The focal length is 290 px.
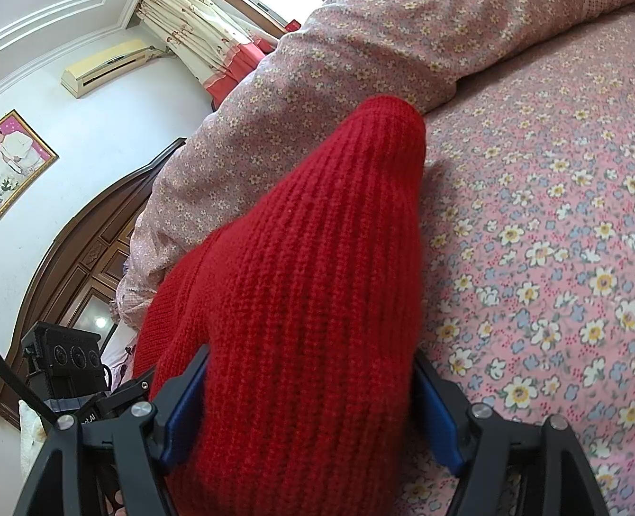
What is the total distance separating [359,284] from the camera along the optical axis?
8.6cm

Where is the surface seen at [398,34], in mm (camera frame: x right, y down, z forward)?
(71, -196, 191)

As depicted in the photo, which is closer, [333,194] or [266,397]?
[266,397]

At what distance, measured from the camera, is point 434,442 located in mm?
72

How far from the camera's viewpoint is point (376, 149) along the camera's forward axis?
118 millimetres

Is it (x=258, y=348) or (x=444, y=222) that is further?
(x=444, y=222)

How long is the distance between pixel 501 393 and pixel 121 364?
3.451ft

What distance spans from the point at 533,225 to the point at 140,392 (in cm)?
23.2

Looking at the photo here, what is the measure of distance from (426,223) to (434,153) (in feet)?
0.247

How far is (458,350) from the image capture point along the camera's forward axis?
10.0 cm

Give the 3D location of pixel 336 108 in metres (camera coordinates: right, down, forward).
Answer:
(0.018, -0.140, 0.246)

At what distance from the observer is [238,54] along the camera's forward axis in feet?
5.878

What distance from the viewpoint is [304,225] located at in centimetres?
9.2

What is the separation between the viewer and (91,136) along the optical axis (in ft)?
4.554

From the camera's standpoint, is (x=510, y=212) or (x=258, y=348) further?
(x=510, y=212)

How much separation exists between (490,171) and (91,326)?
1541mm

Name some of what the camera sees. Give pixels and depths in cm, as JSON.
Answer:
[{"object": "sweater", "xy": [314, 283], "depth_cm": 8.3}, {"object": "dark wooden headboard", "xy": [87, 259], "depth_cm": 121.1}]

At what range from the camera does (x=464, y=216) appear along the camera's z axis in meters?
0.140
